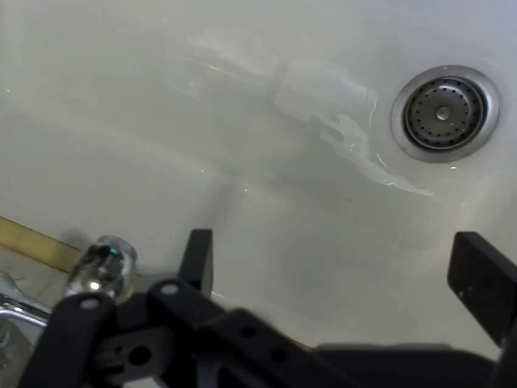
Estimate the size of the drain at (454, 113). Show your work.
Physical size ~ 11.1 cm
Opposite edges: (392, 113), (497, 113)
Size in pixels = 497 - 392 = 105 px
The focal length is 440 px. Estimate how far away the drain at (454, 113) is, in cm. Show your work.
Depth = focal length * physical size / size in pixels = 440 * 11.1 / 105 = 46.5 cm
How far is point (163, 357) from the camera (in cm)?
11.6
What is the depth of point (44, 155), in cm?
56.3
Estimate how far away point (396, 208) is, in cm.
55.8
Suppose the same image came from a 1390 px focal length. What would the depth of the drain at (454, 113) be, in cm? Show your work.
Depth = focal length * physical size / size in pixels = 1390 * 11.1 / 105 = 146.9 cm
